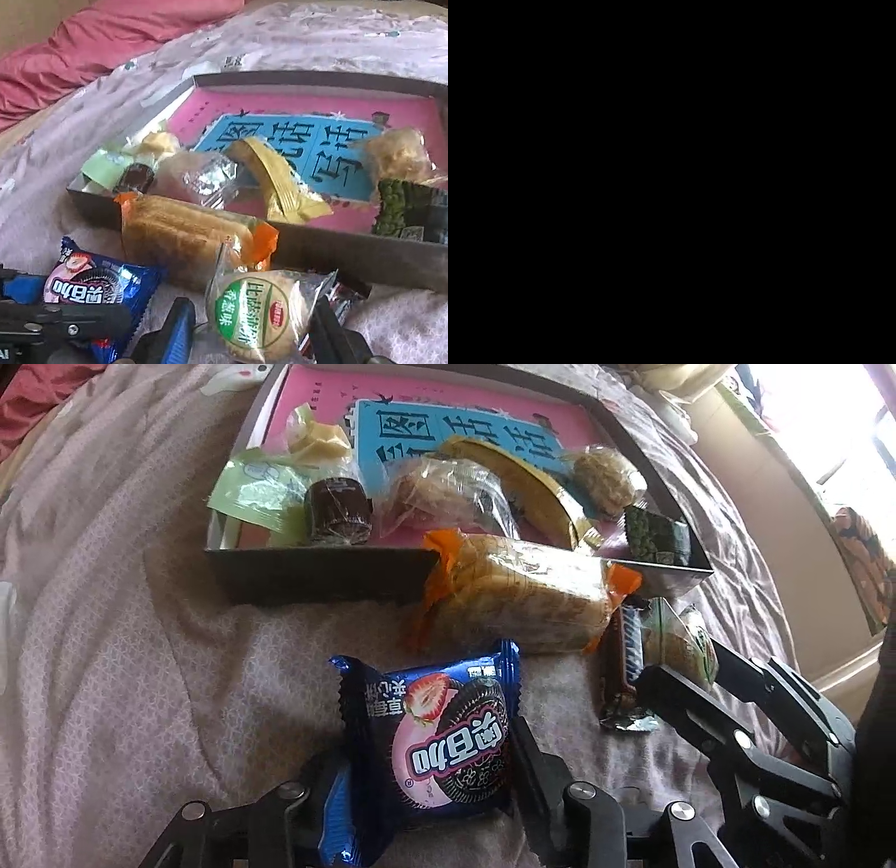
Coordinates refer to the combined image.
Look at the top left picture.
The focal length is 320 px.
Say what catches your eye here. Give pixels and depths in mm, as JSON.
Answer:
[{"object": "pink duvet", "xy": [128, 13], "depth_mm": 692}, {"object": "round biscuit", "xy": [256, 317], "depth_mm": 96}, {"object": "tray", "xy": [385, 265], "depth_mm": 143}]

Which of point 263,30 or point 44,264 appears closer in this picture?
point 44,264

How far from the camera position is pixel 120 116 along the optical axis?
0.394 metres

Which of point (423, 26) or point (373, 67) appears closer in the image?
point (373, 67)

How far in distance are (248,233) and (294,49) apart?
1.534 feet

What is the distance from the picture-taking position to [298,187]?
0.604 ft

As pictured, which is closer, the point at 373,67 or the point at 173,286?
the point at 173,286

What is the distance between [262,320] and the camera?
0.095 meters

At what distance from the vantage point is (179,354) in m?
0.089

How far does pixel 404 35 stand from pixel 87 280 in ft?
2.492

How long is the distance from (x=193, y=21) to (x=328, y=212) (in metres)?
0.838

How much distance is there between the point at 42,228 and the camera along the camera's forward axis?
24.7 cm

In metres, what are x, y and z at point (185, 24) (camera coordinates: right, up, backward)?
(-0.118, 0.458, -0.826)

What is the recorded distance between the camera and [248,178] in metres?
0.216

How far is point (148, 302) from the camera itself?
170mm

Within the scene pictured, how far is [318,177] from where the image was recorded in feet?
0.733

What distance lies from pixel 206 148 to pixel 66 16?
2845 millimetres

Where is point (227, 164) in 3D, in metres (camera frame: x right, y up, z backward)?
(0.002, 0.011, -0.212)
